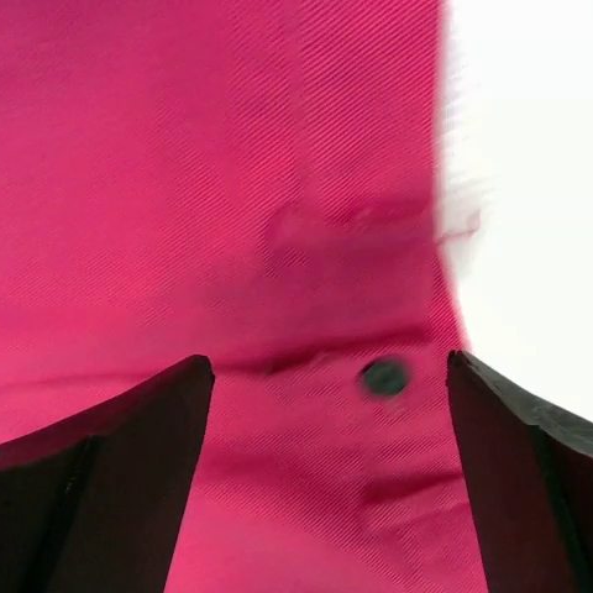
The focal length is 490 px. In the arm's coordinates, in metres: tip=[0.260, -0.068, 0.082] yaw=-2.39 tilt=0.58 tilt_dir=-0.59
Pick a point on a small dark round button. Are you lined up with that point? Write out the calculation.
Small dark round button: pixel (382, 377)
Spot straight below the gripper: (352, 306)
Offset right in the image ≈ 0.013 m
Offset up in the image ≈ -0.030 m
Image right, in the arm's axes = (cos(yaw), sin(yaw)) = (cos(-2.39), sin(-2.39)) = (-0.731, -0.683)
Image up, in the arm's axes = (-sin(yaw), cos(yaw)) = (0.683, -0.731)
Move = offset right × image right + offset up × image up = 0.013 × (-0.731, -0.683) + (-0.030) × (0.683, -0.731) = (-0.030, 0.013) m
Target = tip + move = (0.260, -0.068) + (-0.030, 0.013) = (0.230, -0.055) m
Length of the move = √((-0.030)² + 0.013²) = 0.033 m
Lined up (within 0.02 m)? 0.033 ≥ 0.02, so no
